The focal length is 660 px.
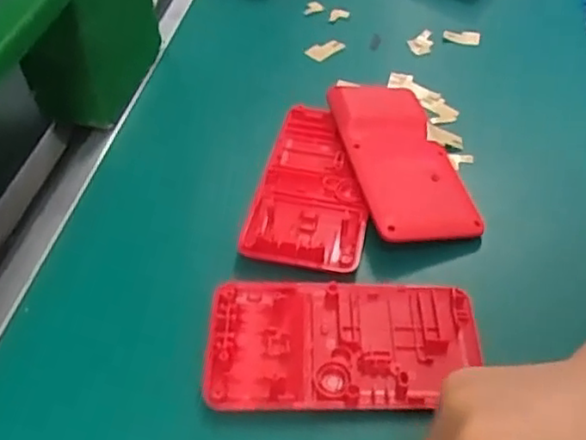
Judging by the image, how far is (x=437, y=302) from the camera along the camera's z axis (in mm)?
323

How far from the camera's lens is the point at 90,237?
1.905 feet

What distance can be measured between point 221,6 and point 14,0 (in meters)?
0.216

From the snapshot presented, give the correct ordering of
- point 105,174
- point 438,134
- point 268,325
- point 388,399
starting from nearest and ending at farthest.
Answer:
point 388,399 < point 268,325 < point 438,134 < point 105,174

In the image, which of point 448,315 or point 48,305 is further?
point 48,305

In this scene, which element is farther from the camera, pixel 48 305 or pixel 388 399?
pixel 48 305

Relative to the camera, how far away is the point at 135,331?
59.5cm

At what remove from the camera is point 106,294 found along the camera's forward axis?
0.589 m

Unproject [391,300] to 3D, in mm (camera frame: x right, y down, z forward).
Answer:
(48, 39, 323)

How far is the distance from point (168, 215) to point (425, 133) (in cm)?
27.1

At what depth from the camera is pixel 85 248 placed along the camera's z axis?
582 millimetres

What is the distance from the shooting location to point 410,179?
1.178ft

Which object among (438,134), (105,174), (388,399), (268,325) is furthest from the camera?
(105,174)

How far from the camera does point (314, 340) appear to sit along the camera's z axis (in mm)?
308

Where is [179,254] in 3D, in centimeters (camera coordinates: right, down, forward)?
(-9.7, 2.9, 59.2)

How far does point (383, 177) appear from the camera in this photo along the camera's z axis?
1.170 feet

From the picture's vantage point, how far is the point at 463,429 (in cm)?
20.9

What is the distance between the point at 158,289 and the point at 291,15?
0.864 ft

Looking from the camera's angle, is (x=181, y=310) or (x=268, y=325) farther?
(x=181, y=310)

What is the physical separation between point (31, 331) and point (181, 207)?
0.513 feet

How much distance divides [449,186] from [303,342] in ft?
0.410

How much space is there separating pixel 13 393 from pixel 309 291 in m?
0.350

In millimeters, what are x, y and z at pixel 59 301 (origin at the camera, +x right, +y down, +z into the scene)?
(-192, 67, 582)
